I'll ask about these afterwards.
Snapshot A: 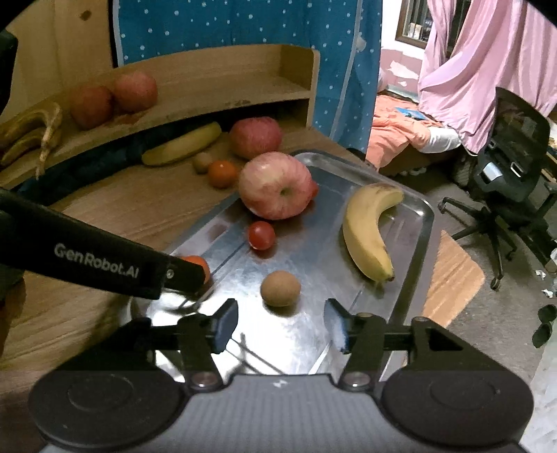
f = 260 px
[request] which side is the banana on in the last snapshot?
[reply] right
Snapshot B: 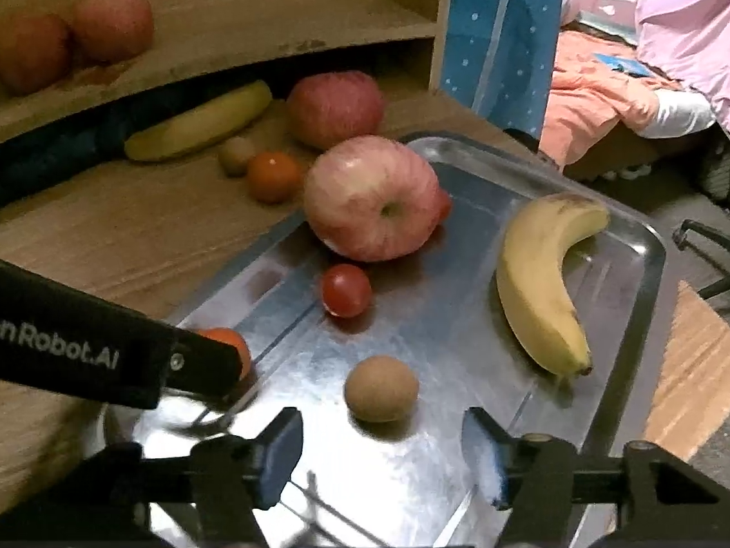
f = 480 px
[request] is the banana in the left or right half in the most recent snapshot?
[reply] right
